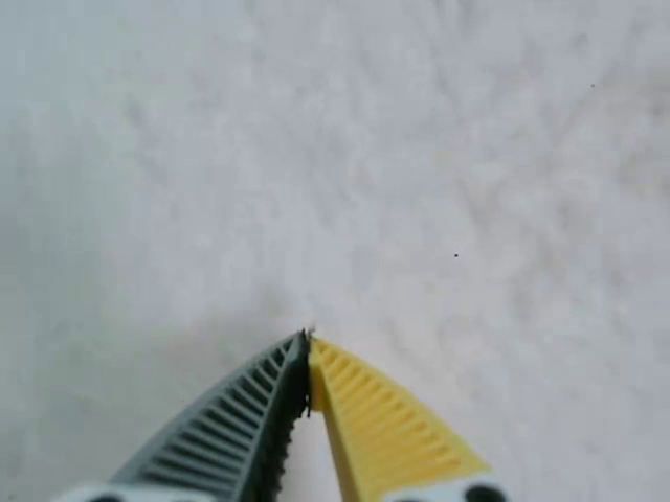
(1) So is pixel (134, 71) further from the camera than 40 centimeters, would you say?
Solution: nope
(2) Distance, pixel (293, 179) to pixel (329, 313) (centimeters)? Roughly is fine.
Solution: Best guess: 4 centimeters.
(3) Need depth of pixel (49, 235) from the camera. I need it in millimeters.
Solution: Estimated at 150 millimeters.
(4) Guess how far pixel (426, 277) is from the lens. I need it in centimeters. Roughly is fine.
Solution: The camera is 14 centimeters from pixel (426, 277).
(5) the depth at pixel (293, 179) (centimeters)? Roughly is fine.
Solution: 15 centimeters.
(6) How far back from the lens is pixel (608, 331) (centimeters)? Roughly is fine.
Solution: Close to 13 centimeters.
